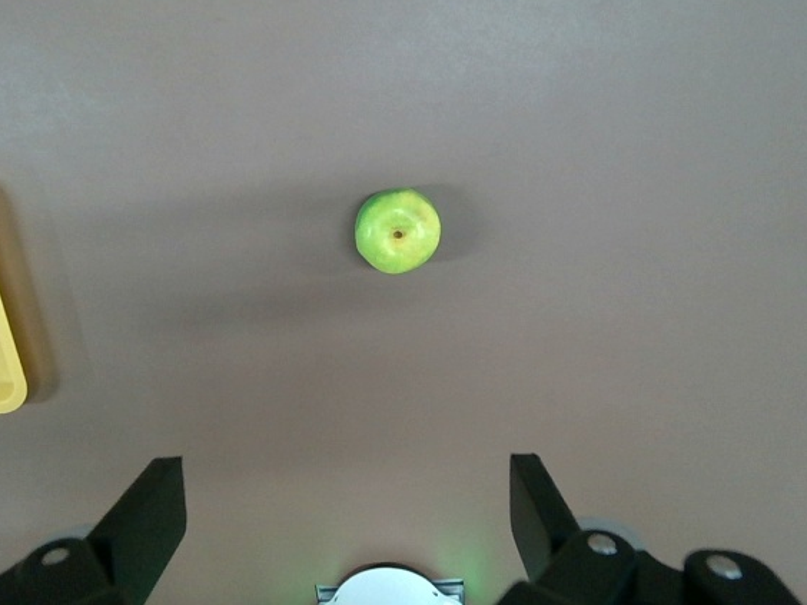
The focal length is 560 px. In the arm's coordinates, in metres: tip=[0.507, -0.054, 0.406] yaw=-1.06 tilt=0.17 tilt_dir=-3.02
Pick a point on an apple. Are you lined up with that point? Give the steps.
Apple: pixel (398, 225)
Spot straight below the gripper: (393, 225)
Error right in the image ≈ 0.005 m
Error up in the image ≈ 0.001 m
Image right, in the arm's axes = (cos(yaw), sin(yaw)) = (cos(-1.06), sin(-1.06)) = (0.489, -0.872)
Image up, in the arm's axes = (-sin(yaw), cos(yaw)) = (0.872, 0.489)
Move = error right × image right + error up × image up = 0.005 × (0.489, -0.872) + 0.001 × (0.872, 0.489) = (0.003, -0.004) m
New position = tip + move = (0.507, -0.054) + (0.003, -0.004) = (0.510, -0.058) m
Length of the move = √(0.003² + (-0.004)²) = 0.005 m
Lined up (within 0.02 m)? 0.005 < 0.02, so yes
